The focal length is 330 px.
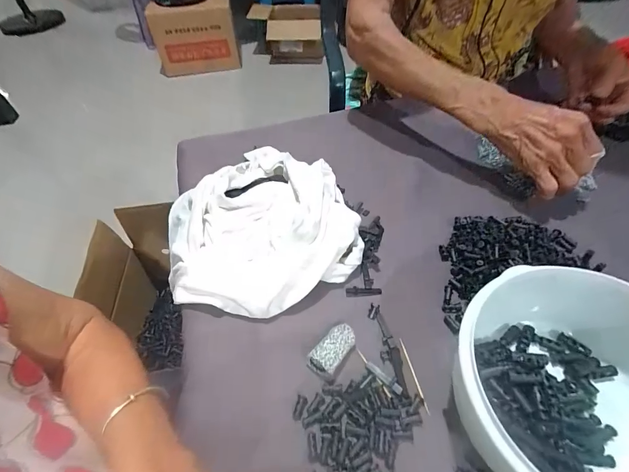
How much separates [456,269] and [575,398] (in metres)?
0.13

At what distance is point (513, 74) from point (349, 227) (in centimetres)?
45.4

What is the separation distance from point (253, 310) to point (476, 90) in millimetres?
342

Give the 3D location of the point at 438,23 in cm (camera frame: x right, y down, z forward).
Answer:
(18.3, -31.5, 49.0)

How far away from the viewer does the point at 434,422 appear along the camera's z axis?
0.840 ft

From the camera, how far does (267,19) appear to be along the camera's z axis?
1.67 m

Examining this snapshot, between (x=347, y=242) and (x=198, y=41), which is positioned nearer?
(x=347, y=242)

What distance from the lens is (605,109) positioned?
39.4 centimetres

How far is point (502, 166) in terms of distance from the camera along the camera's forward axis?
419mm

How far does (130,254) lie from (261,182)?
1.835 feet

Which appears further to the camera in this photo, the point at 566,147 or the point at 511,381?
the point at 566,147

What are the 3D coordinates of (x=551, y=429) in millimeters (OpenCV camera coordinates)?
(169, 137, 235)

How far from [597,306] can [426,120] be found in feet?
1.16

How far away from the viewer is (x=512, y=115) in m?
0.35

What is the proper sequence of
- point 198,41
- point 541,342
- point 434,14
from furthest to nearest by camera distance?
1. point 198,41
2. point 434,14
3. point 541,342

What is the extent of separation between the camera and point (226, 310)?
0.33 meters

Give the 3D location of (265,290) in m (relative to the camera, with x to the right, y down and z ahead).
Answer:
(-0.046, 0.052, 0.313)

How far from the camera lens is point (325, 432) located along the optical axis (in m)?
0.26

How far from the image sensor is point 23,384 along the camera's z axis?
22.4 centimetres

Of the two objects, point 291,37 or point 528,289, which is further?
point 291,37

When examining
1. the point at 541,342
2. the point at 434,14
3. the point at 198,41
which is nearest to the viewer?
the point at 541,342

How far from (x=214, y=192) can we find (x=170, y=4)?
1.76 metres

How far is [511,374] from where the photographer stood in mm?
256
